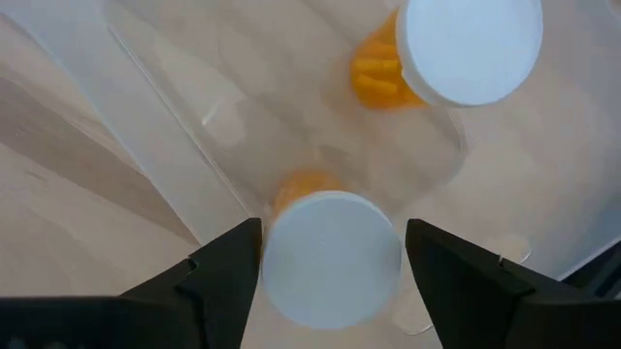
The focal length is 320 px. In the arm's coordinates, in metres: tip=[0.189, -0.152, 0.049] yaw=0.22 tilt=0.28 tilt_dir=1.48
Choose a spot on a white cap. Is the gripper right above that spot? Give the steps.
White cap: pixel (330, 257)
Spot straight below the gripper: (339, 230)
Gap right in the image ≈ -0.005 m
Gap up in the image ≈ -0.005 m
Image right, in the arm's axes = (cos(yaw), sin(yaw)) = (cos(0.22), sin(0.22)) = (0.976, 0.218)
Image up, in the arm's axes = (-sin(yaw), cos(yaw)) = (-0.218, 0.976)
Move = gap right × image right + gap up × image up = -0.005 × (0.976, 0.218) + (-0.005) × (-0.218, 0.976) = (-0.004, -0.006) m
Goal = tip + move = (0.189, -0.152) + (-0.004, -0.006) = (0.185, -0.158) m
Length of the move = √((-0.004)² + (-0.006)²) = 0.007 m
Lined up (within 0.02 m)? 0.007 < 0.02, so yes
